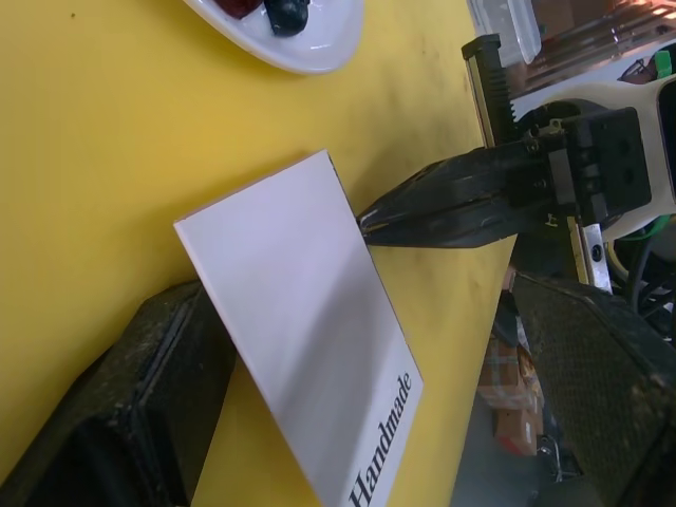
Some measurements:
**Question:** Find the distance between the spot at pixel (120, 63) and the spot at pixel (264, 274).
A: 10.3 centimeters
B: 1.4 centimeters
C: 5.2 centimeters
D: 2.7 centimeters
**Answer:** C

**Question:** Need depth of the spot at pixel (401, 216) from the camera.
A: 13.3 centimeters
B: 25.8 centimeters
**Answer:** A

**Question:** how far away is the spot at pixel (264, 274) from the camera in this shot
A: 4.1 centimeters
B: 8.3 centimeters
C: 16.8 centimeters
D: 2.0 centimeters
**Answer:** B

